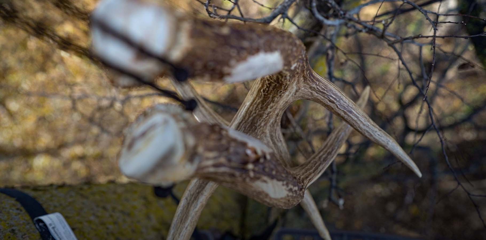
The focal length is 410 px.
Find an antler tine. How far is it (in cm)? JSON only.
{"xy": [352, 115], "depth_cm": 29.8}
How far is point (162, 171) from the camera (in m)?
0.20
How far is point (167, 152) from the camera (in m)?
0.20
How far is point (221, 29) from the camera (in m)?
0.20
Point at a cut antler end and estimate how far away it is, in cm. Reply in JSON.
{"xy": [158, 147], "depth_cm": 19.7}
